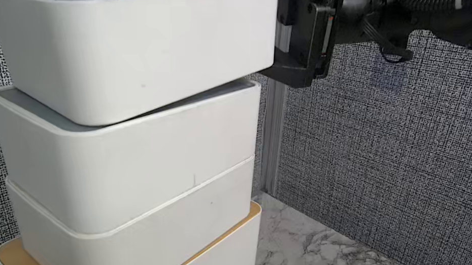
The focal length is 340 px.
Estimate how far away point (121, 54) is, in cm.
18.3
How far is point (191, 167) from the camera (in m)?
0.246
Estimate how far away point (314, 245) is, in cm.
75.2
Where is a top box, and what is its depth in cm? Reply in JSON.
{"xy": [111, 47], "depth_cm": 17.7}
